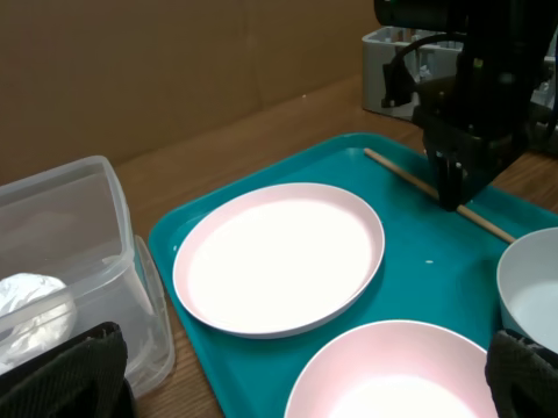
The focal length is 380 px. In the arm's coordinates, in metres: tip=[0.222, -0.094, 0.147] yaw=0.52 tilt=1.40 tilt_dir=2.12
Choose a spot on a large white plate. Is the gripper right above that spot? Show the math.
Large white plate: pixel (279, 256)
Where the gripper would land: below the picture
Error right in the picture ≈ -0.047 m
Error up in the picture ≈ 0.198 m
Picture right, in the arm's axes = (cos(yaw), sin(yaw)) = (cos(0.52), sin(0.52)) = (0.868, 0.497)
Picture up, in the arm's axes = (-sin(yaw), cos(yaw)) = (-0.497, 0.868)
Move = error right * picture right + error up * picture up = -0.047 * (0.868, 0.497) + 0.198 * (-0.497, 0.868) = (-0.139, 0.149) m
Goal = tip + move = (0.222, -0.094) + (-0.139, 0.149) = (0.083, 0.055) m
Distance to move = sqrt((-0.139)^2 + 0.149^2) = 0.204 m
Lined up (within 0.02 m)? 0.204 >= 0.02, so no
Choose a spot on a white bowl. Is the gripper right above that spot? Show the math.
White bowl: pixel (398, 369)
Where the gripper would land: below the picture
Error right in the picture ≈ 0.037 m
Error up in the picture ≈ 0.070 m
Picture right, in the arm's axes = (cos(yaw), sin(yaw)) = (cos(0.52), sin(0.52)) = (0.868, 0.497)
Picture up, in the arm's axes = (-sin(yaw), cos(yaw)) = (-0.497, 0.868)
Move = error right * picture right + error up * picture up = 0.037 * (0.868, 0.497) + 0.070 * (-0.497, 0.868) = (-0.003, 0.079) m
Goal = tip + move = (0.222, -0.094) + (-0.003, 0.079) = (0.219, -0.015) m
Distance to move = sqrt((-0.003)^2 + 0.079^2) = 0.079 m
Lined up (within 0.02 m)? 0.079 >= 0.02, so no
